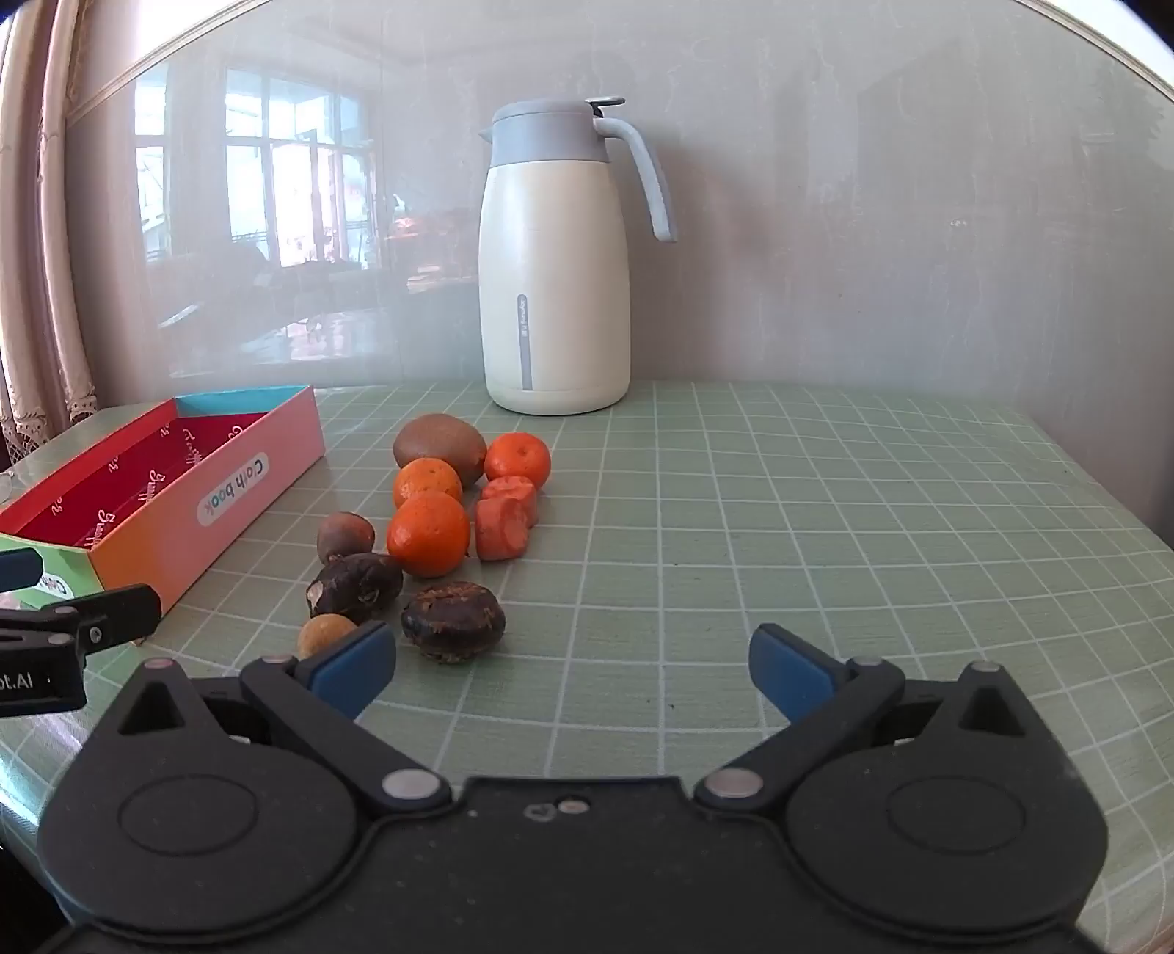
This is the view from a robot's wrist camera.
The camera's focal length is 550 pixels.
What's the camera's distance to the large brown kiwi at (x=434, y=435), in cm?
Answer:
31.6
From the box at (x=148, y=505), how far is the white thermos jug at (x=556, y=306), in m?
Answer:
0.313
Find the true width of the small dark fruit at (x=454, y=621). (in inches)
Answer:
1.5
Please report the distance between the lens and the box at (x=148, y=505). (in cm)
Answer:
21.3
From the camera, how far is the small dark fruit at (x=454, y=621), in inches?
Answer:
7.6
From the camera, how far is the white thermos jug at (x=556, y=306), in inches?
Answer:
15.8
